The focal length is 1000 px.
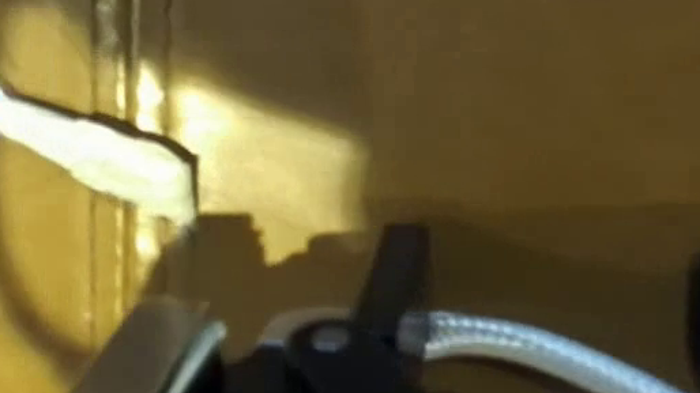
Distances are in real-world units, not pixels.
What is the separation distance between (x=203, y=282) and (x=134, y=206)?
1.7 cm

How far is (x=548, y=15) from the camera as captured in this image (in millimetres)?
156

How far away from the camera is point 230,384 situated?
122 mm

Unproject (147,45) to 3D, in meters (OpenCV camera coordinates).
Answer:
(-0.032, -0.024, 0.160)

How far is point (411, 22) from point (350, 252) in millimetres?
38

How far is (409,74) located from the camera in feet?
0.520

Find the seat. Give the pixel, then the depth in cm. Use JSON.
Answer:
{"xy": [478, 22], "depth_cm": 15.7}

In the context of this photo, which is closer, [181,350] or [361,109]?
[181,350]

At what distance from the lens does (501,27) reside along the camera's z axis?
157mm

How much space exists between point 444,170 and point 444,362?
0.031m

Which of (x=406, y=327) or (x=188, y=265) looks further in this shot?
(x=188, y=265)

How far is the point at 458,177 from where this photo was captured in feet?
0.525

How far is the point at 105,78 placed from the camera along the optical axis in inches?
6.33

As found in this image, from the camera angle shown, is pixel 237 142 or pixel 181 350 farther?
pixel 237 142

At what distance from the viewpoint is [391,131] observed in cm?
16.0

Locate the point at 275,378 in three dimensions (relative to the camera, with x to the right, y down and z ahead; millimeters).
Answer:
(-9, 22, 123)

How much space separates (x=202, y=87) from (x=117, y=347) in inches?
2.10

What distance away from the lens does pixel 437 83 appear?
0.159m
